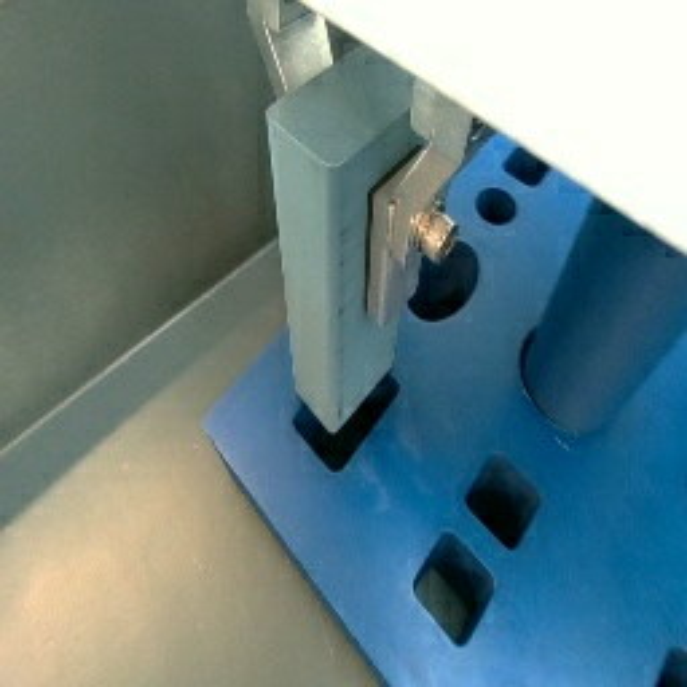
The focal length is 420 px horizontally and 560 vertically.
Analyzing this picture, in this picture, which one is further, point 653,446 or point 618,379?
point 653,446

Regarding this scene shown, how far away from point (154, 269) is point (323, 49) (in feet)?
0.586

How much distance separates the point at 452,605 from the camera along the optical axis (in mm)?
191

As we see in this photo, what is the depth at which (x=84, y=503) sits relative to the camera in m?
0.225

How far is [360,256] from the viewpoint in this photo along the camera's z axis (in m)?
0.122

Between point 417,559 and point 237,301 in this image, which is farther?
point 237,301

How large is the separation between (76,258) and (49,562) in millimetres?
120

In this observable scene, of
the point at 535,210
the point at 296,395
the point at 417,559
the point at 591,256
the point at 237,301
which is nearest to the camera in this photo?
the point at 591,256

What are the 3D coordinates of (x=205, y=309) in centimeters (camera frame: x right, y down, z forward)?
(-8.6, -1.7, 27.5)

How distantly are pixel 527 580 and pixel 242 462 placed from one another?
11.5 cm

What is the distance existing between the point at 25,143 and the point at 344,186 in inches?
7.23

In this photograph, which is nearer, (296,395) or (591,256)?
(591,256)

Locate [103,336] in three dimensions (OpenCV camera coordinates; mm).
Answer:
(-141, -3, 252)

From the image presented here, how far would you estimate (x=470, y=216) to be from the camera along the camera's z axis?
8.99 inches

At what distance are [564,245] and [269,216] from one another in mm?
183

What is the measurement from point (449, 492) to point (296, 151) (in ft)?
0.379

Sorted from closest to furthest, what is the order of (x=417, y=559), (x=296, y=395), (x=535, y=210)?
1. (x=417, y=559)
2. (x=296, y=395)
3. (x=535, y=210)

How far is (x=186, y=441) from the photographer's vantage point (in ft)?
0.776

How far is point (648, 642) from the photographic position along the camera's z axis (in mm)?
140

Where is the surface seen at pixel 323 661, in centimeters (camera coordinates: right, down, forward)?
(-0.6, 10.8, 18.7)

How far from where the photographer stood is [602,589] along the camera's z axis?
147 millimetres

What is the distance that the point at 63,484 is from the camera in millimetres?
230

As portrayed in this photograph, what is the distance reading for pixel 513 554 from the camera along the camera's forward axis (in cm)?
15.4
